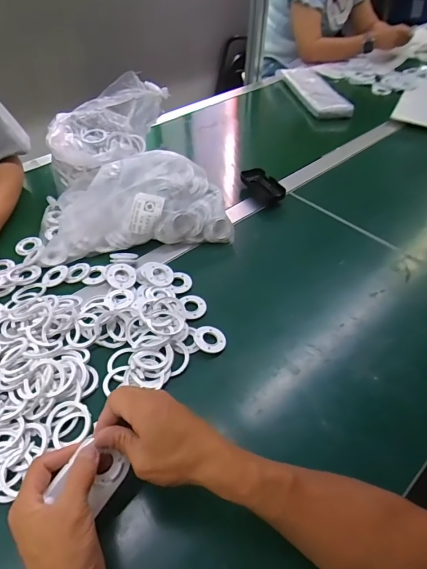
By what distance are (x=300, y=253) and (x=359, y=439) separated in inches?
12.55

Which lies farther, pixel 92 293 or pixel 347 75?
pixel 347 75

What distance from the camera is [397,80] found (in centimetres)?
121.4

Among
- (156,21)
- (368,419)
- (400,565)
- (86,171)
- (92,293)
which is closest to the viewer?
(400,565)

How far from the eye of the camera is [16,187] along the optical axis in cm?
73.2

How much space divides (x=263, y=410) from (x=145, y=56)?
2.096 m

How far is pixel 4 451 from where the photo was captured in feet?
1.336

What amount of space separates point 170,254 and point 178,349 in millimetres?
216

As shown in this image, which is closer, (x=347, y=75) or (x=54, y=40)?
(x=347, y=75)

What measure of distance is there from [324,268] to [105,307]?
361 millimetres

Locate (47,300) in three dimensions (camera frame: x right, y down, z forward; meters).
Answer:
(-0.245, 0.024, 0.555)

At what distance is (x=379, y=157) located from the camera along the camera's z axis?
140.2 centimetres

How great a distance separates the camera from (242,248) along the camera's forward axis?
0.674 metres

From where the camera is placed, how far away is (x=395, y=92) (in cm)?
115.0

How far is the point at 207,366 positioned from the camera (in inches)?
19.97

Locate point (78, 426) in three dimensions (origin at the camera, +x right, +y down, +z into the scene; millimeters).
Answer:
(-157, 165, 436)

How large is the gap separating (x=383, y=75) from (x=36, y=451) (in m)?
1.402

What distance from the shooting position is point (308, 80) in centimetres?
119.4

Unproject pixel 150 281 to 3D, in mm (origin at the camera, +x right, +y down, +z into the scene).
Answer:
(-98, -5, 590)

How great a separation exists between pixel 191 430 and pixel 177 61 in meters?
2.125

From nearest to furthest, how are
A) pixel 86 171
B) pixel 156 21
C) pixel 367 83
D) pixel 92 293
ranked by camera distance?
pixel 92 293, pixel 86 171, pixel 367 83, pixel 156 21

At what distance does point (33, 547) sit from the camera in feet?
0.969

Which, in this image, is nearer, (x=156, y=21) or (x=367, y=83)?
(x=367, y=83)
